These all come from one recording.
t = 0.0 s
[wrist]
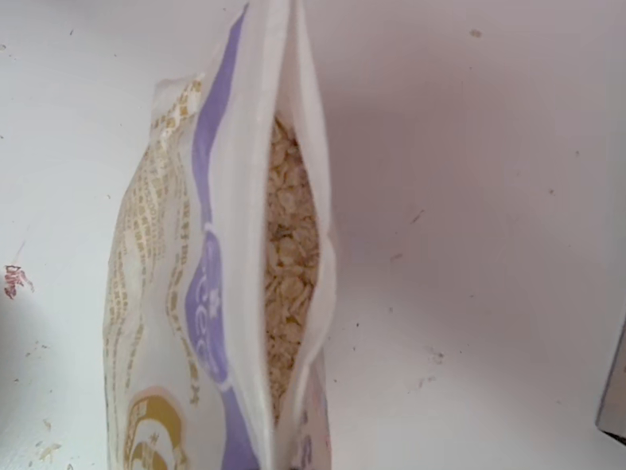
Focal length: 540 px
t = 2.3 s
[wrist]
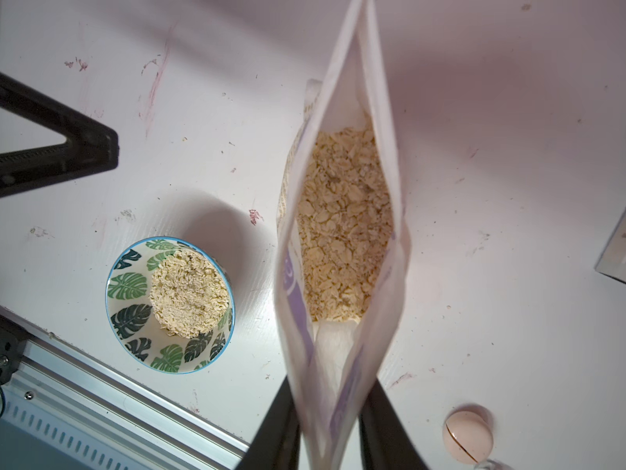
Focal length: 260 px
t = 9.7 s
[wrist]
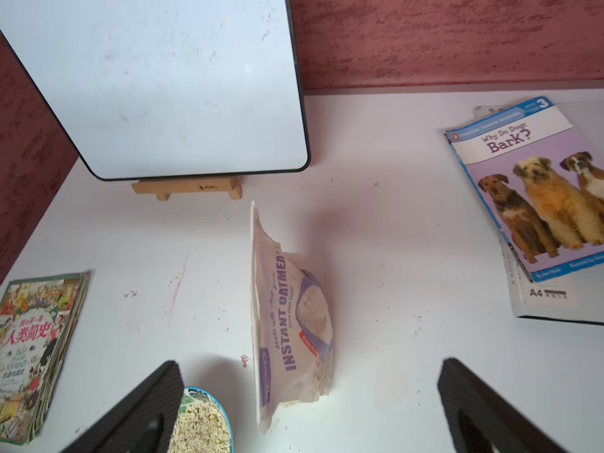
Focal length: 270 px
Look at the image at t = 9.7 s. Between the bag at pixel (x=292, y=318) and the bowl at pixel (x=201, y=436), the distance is 205 millimeters.
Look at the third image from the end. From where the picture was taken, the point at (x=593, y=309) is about 364 millimeters away.
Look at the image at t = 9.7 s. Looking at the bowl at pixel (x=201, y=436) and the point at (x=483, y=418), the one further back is the bowl at pixel (x=201, y=436).
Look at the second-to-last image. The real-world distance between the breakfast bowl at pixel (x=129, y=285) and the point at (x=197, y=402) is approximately 157 millimeters.
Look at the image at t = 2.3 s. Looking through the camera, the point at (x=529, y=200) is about 247 millimeters away.
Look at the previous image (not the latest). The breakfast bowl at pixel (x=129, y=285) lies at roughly 266 millimeters from the camera.
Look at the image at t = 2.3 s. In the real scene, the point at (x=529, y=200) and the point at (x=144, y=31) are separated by 415 millimeters, point to point.
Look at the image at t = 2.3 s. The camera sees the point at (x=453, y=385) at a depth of 283 millimeters.
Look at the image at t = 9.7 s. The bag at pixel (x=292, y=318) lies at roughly 237 millimeters from the camera.
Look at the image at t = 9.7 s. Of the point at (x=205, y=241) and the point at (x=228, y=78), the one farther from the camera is the point at (x=205, y=241).
